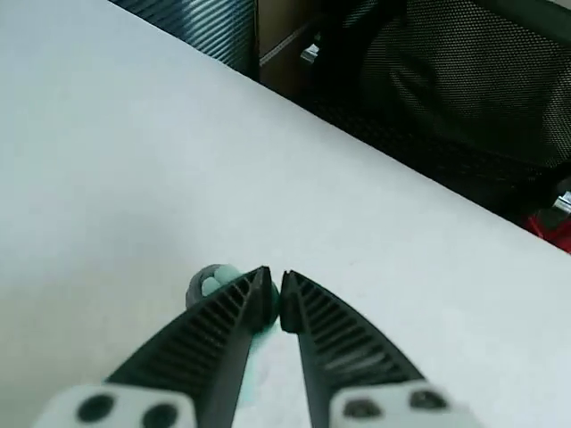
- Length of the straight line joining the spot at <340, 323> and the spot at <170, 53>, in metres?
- about 0.445 m
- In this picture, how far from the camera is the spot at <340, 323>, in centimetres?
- about 10.4 cm
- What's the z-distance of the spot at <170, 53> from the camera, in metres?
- about 0.471 m
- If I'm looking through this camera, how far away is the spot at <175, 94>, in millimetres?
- about 442 mm
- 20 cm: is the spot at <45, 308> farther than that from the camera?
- yes
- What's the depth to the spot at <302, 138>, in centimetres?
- about 43.5 cm
